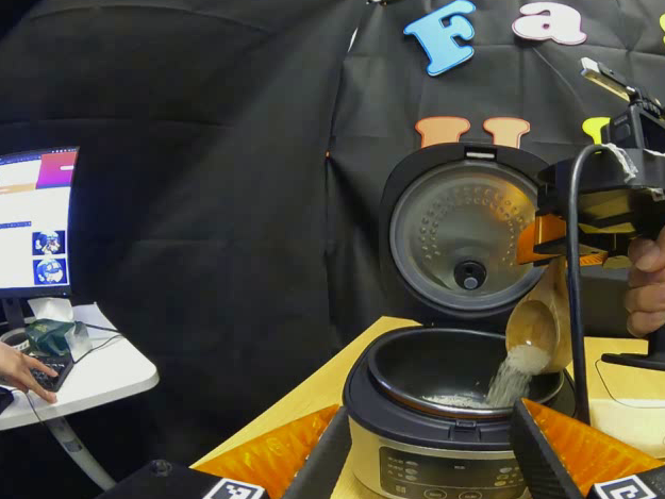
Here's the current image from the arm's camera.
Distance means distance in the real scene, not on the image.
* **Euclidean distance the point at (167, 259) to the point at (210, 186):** 22.9cm
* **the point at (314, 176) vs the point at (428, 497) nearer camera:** the point at (428, 497)
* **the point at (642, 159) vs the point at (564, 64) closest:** the point at (642, 159)
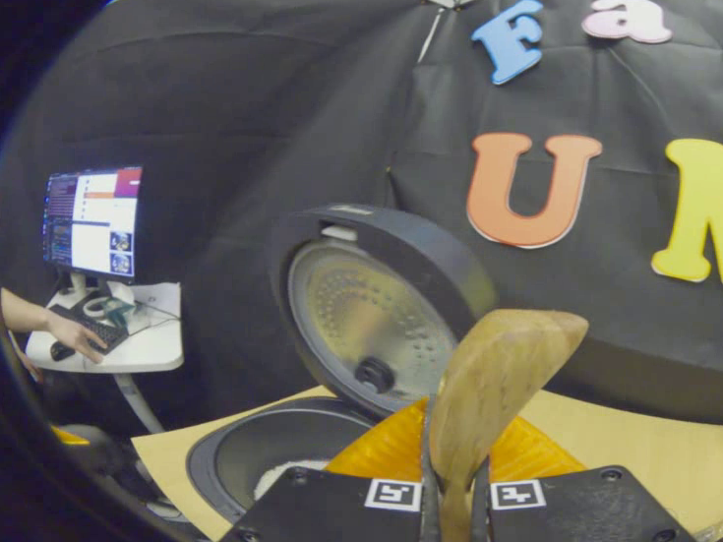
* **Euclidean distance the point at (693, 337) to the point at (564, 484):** 61.6cm
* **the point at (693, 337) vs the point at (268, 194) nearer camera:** the point at (693, 337)
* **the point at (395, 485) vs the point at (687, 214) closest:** the point at (395, 485)
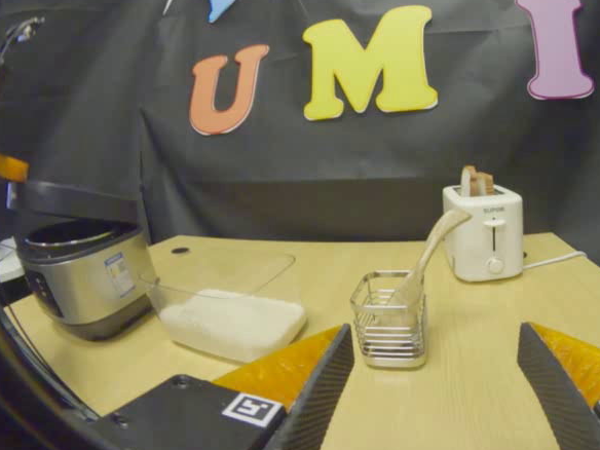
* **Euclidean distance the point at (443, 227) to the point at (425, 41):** 58.0cm
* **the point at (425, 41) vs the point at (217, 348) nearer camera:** the point at (217, 348)
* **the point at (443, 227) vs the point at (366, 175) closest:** the point at (443, 227)
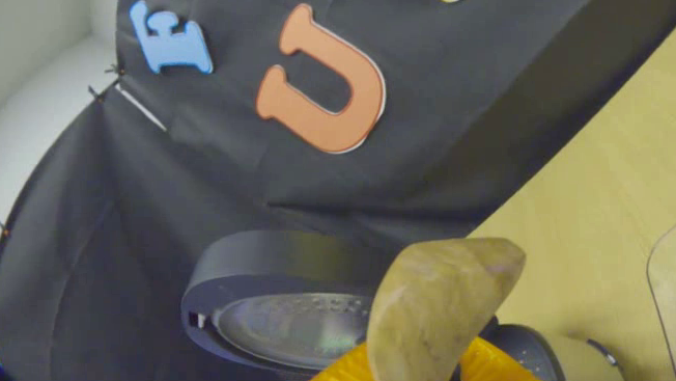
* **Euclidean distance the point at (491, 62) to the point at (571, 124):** 22.0cm
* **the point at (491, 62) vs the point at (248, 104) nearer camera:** the point at (491, 62)
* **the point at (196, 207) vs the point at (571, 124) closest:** the point at (571, 124)
